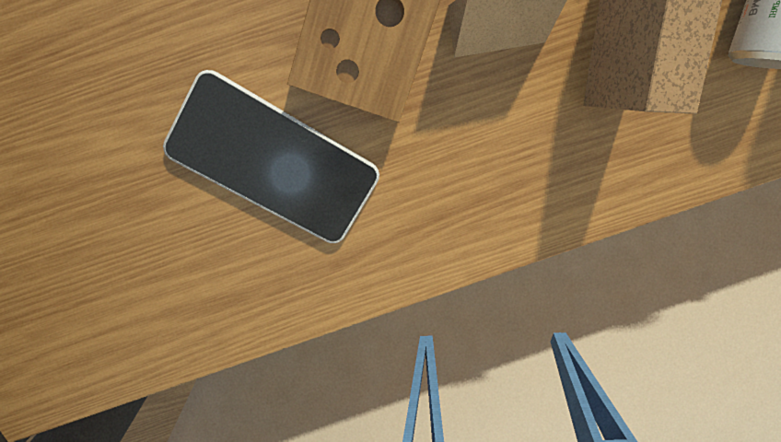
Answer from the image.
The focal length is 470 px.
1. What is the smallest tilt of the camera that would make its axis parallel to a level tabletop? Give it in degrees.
72°
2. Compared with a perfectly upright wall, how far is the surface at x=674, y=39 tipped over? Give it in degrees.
90°
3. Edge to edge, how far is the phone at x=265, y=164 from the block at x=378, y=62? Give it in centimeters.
1.9 centimeters
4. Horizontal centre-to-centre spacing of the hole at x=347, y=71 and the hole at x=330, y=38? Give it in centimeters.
2.4 centimeters
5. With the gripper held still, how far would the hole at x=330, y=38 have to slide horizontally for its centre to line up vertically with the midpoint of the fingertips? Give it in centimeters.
10.1 centimeters
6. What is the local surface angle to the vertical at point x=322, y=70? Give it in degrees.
90°
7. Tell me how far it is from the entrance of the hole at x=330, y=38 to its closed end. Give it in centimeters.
0.6 centimeters
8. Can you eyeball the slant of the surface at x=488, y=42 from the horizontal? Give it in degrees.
58°
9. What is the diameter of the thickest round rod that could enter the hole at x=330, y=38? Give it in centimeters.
1.3 centimeters
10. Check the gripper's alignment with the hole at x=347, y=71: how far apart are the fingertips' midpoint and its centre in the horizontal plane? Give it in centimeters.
7.7 centimeters
